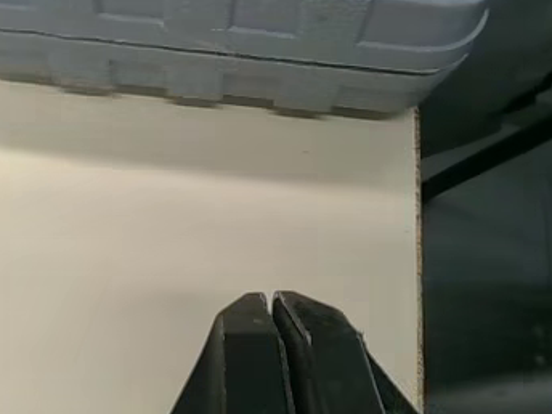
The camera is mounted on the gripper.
Estimate the distance that separates point (21,387) and point (76,353). (in inches) Tell me briefly.
Straight-line distance, point (21,387) to point (76,353): 0.5 inches.

Relative to the camera, is point (308,211) farther off than point (21,387)? Write 1 for yes and 0 for no.
1

Give me the range from the camera to point (16,89). (in inches) Use a full sentence.
The distance between the lens and point (16,89) is 5.8 inches.

Please give distance of point (16,89) from point (405,151). (in inches) Use a full sentence.
The Euclidean distance from point (16,89) to point (405,151) measures 3.8 inches.

What is the depth value of point (405,151)? (in inches) Use a full sentence.
In this image, the depth of point (405,151) is roughly 6.4 inches.

